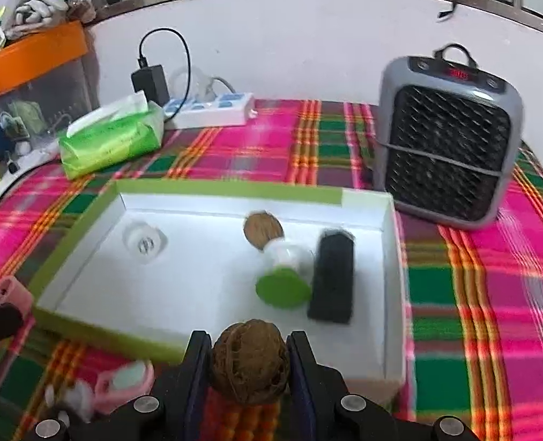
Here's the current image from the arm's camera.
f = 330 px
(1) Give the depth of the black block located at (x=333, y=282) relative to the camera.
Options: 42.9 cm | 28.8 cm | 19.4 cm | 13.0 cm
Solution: 19.4 cm
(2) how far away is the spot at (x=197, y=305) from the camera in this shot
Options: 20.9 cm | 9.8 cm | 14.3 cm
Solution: 20.9 cm
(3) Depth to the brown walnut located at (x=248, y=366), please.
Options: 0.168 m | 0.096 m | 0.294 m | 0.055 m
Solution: 0.096 m
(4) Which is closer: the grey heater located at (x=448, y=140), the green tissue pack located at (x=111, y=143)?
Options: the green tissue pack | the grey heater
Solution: the grey heater
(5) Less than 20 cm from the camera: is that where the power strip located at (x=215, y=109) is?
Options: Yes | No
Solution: No
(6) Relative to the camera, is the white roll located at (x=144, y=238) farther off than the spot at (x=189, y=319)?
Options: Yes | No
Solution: Yes
